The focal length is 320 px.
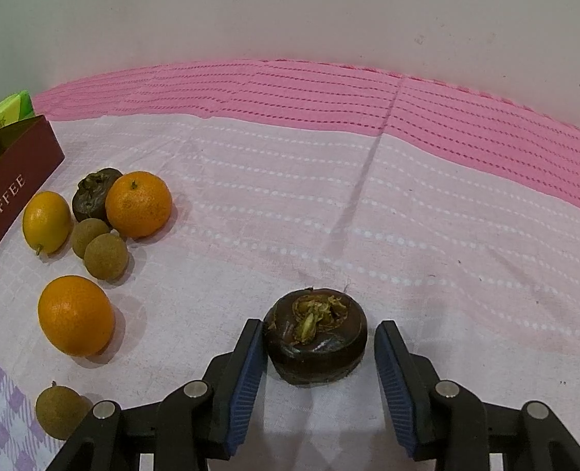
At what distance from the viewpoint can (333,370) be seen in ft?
0.334

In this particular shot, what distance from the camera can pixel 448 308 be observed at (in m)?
0.126

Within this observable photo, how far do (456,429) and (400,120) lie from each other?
0.229 meters

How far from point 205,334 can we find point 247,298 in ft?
0.081

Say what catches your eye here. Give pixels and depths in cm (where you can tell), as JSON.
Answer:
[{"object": "pink-and-white cloth", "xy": [476, 261], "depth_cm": 14.2}, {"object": "dark brown flattened water chestnut", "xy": [317, 343]}]

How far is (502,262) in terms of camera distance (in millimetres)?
140

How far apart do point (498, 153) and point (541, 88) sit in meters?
0.150

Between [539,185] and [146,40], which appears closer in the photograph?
[539,185]

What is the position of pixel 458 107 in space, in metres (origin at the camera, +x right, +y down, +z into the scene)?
(0.154, -0.122, 0.248)

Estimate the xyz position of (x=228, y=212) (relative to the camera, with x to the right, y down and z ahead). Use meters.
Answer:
(-0.035, -0.013, 0.176)

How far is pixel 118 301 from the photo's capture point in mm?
142

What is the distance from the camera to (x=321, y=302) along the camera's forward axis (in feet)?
0.366

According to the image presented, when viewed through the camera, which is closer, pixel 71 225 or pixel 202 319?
pixel 202 319

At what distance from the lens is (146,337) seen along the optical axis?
0.422ft

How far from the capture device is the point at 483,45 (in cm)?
24.1

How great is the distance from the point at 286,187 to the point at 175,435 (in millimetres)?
150

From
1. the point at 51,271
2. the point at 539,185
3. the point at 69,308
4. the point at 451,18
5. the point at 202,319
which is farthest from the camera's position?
the point at 451,18

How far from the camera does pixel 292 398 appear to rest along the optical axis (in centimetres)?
10.7
